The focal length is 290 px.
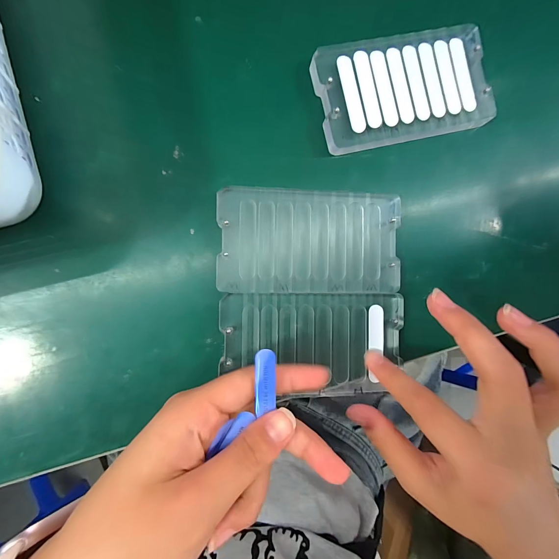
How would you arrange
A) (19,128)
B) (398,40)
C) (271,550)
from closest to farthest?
(19,128), (398,40), (271,550)

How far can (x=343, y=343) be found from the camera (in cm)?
19.2

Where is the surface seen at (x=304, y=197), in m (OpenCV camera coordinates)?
(0.016, -0.054, 0.189)

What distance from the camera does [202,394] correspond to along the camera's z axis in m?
0.137

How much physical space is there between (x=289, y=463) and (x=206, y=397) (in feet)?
0.645

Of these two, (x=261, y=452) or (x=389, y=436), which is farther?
(x=389, y=436)

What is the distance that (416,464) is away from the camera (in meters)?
0.167

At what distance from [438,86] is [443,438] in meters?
0.225

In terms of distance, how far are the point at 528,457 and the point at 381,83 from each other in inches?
9.16

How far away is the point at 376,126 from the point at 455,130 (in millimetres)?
62

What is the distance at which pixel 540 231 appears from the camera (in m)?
0.221

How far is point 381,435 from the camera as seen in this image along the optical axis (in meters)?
0.171

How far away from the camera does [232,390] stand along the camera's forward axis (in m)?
0.141

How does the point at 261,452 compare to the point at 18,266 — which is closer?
the point at 261,452

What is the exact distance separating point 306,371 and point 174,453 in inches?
2.86

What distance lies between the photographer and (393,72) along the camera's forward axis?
0.648ft

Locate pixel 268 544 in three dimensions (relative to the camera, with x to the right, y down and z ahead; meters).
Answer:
(-0.009, 0.209, 0.226)

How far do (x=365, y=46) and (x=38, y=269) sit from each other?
261mm

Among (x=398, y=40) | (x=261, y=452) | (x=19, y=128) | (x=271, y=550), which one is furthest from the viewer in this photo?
(x=271, y=550)

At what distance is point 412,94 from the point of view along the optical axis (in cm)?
19.8

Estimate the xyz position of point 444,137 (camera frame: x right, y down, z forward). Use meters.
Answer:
(0.120, -0.103, 0.208)

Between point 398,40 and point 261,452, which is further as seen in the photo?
point 398,40

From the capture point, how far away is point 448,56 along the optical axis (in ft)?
0.659
